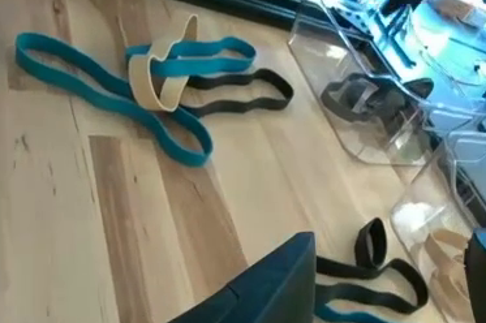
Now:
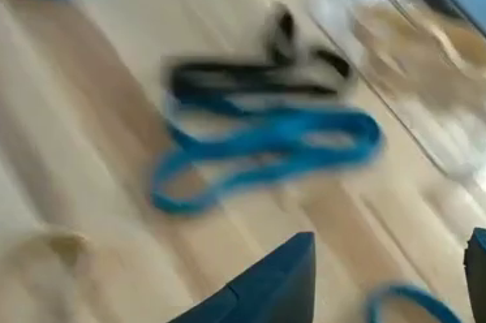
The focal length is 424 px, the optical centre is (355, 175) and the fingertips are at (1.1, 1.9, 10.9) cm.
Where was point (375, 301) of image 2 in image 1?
out of view
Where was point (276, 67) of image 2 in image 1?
[365, 272]
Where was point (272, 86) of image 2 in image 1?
[361, 294]
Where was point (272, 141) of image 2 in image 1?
out of view
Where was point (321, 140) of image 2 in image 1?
out of view
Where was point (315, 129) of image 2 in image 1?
out of view
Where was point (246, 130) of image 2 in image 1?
out of view
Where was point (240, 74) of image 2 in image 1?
[337, 278]
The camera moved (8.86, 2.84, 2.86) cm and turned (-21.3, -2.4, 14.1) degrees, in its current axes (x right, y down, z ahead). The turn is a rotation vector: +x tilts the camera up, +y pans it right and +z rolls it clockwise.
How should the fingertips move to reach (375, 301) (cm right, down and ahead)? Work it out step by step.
Match in image 1: out of view, so can't triangulate
Depth by eye ~ 27.3 cm
Right of the camera = (x - centre x) * depth / focal length = (375 - 355) * 27.3 / 424 = 1.3 cm
Down from the camera = (y - centre y) * depth / focal length = (301 - 175) * 27.3 / 424 = 8.1 cm
Offset = (right, down, depth) - fingertips = (1.3, 8.1, 27.3) - (1.1, 1.9, 10.9) = (0.2, 6.2, 16.4) cm
Between the fingers? no
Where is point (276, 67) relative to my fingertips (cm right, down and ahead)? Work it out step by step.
Match in image 1: (365, 272)
Lens distortion: small
Corrected for the turn = (365, 272) rotated by (21.3, 2.4, -14.1) degrees = (386, 106)
Disparity in x = 386 - 276 = 110 px
Pixels from centre = 386 - 355 = 31 px
Depth = (focal length * move right - pixels from centre * move ahead) / disparity = (424 * 8.86 - 31 * 2.86) / 110 = (3756.64 - 88.66) / 110 = 3667.98 / 110 = 33.3 cm
Right of the camera = (x - centre x) * depth / focal length = (276 - 355) * 33.3 / 424 = -6.2 cm
Down from the camera = (y - centre y) * depth / focal length = (67 - 175) * 33.3 / 424 = -8.5 cm
Offset = (right, down, depth) - fingertips = (-6.2, -8.5, 33.3) - (1.1, 1.9, 10.9) = (-7.3, -10.4, 22.4) cm
Between the fingers? no
